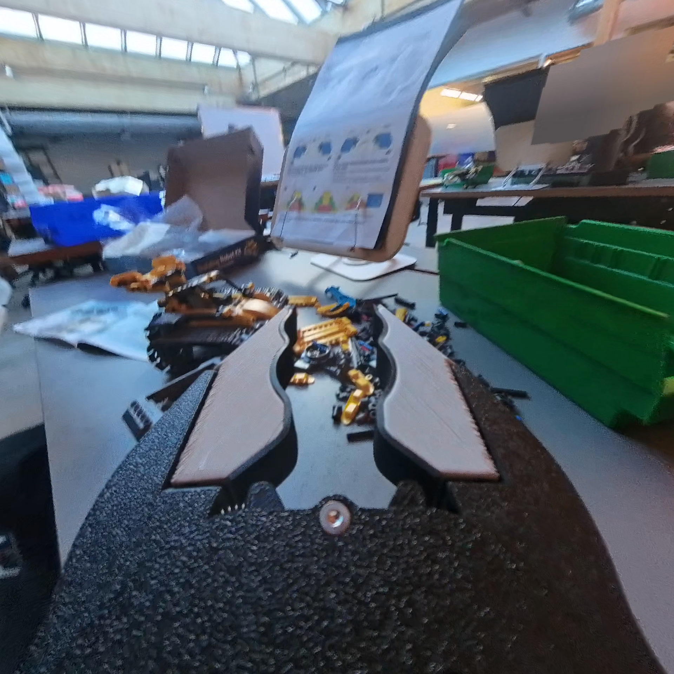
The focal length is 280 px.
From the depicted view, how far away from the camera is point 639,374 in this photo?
18.9cm

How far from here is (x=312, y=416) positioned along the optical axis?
260 mm

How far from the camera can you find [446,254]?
0.39 meters

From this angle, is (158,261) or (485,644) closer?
(485,644)

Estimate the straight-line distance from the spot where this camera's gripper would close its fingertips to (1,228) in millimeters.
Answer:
1652

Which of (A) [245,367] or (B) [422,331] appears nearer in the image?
(A) [245,367]

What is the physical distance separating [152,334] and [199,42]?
6.37 m

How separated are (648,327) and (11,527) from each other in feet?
1.76

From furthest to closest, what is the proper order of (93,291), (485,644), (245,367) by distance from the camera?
1. (93,291)
2. (245,367)
3. (485,644)

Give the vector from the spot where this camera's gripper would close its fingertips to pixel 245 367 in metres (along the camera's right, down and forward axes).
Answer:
(-0.030, 0.024, -0.059)

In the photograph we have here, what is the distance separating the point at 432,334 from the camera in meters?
0.35

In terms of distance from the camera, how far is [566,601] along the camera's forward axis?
43 millimetres

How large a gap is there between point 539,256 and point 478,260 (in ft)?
0.66

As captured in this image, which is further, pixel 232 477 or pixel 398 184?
pixel 398 184

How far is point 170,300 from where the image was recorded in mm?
336

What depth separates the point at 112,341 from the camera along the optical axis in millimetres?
402

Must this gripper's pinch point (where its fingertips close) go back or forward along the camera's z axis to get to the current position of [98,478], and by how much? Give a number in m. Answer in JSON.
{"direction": "forward", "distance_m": 0.070}

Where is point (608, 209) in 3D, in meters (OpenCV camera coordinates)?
(1.211, -0.568, 1.261)

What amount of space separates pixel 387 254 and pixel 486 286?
0.19 metres

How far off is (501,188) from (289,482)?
1827 millimetres

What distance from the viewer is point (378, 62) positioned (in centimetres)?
51.9

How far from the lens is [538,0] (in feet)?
15.26

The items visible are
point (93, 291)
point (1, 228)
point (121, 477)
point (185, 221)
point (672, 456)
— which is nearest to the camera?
point (121, 477)

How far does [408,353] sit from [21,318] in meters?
3.55

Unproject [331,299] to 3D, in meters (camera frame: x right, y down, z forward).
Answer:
(-0.010, -0.066, 0.497)

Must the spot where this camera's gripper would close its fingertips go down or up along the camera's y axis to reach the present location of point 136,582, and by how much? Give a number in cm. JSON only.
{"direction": "down", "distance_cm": 5.2}

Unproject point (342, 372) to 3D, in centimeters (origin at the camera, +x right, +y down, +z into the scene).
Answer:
(0.6, 3.6, 29.1)
